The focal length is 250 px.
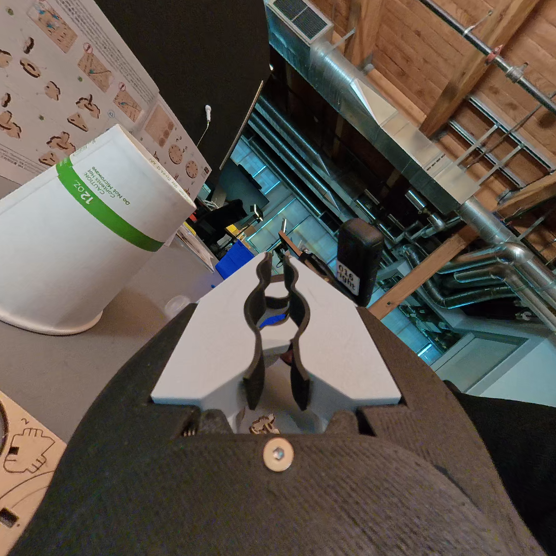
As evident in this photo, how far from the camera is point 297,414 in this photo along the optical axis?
0.39 meters

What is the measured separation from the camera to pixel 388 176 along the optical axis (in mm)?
4101

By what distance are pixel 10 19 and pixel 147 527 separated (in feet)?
1.05

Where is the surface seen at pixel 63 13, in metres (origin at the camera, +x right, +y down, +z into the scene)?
(-0.172, -0.214, 0.212)

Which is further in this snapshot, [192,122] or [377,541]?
[192,122]

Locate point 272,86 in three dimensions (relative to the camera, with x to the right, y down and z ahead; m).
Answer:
(-0.089, -3.648, 4.905)

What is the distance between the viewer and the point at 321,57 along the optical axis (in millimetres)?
2683

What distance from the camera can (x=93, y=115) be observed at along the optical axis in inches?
10.34

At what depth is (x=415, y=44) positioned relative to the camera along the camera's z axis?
2633mm

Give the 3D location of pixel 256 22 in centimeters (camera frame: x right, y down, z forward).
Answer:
(-3.6, -44.4, 44.9)

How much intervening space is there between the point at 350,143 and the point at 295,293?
4.94m

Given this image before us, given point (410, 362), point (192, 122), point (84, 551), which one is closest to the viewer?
point (84, 551)

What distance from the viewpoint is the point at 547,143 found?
231.1 centimetres

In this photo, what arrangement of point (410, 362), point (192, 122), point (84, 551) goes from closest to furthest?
point (84, 551) < point (410, 362) < point (192, 122)

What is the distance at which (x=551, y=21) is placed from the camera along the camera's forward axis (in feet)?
5.85

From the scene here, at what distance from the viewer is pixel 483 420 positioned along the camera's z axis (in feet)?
1.13

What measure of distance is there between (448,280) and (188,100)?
430.8 cm

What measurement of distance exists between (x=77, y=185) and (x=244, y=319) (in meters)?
0.12

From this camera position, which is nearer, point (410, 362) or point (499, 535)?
point (499, 535)

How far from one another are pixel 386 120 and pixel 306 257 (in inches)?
73.90

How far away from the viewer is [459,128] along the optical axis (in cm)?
280.7

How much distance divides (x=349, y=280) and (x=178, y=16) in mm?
376

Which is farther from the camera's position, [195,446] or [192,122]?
[192,122]
